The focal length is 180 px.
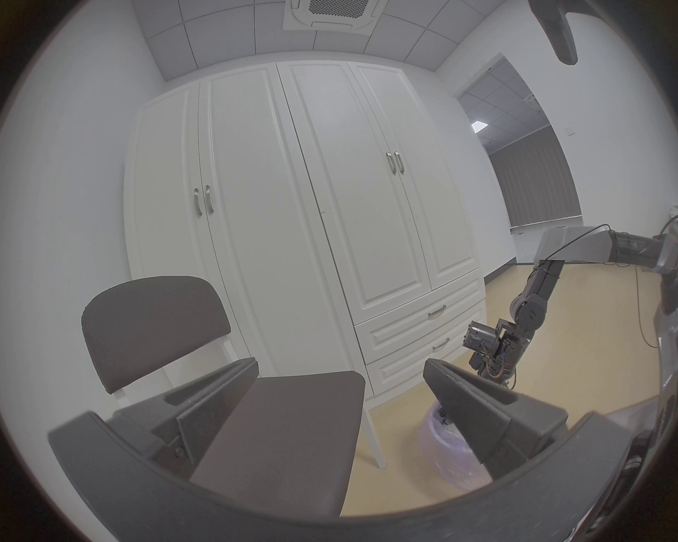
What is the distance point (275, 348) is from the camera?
2.021ft

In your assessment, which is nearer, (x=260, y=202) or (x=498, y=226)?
(x=260, y=202)

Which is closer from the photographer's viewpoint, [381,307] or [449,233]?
[381,307]

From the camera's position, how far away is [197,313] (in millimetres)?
413

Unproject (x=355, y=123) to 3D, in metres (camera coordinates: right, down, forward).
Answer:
(0.072, -0.671, 0.684)

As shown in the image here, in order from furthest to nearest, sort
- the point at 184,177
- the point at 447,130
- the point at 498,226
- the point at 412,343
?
the point at 498,226
the point at 447,130
the point at 412,343
the point at 184,177

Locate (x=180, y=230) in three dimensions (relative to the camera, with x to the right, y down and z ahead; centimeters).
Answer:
(-57.3, -14.8, 52.6)

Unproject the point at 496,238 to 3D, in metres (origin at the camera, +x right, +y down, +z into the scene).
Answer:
(1.846, -0.388, 1.709)

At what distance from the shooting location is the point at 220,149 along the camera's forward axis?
55.1 centimetres

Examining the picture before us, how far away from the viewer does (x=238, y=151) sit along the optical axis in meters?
0.571

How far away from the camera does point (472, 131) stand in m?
1.680

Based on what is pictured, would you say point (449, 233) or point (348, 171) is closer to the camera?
point (348, 171)

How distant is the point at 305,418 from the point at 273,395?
13.7cm

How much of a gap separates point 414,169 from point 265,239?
0.734 m

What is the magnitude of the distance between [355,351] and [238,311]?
467 mm

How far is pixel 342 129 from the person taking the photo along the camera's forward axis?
67.0 cm

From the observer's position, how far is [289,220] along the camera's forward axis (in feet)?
2.055

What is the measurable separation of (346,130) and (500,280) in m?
2.088

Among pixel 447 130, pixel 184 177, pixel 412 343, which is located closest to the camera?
pixel 184 177

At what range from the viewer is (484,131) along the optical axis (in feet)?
11.166

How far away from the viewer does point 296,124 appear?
621 millimetres

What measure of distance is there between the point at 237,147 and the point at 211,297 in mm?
568

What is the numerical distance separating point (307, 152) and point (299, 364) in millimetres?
821
